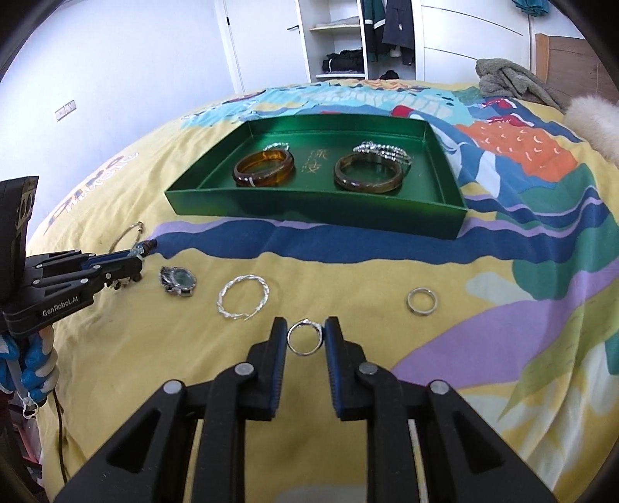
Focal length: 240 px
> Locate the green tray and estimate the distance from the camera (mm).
[310, 211], 198 millimetres
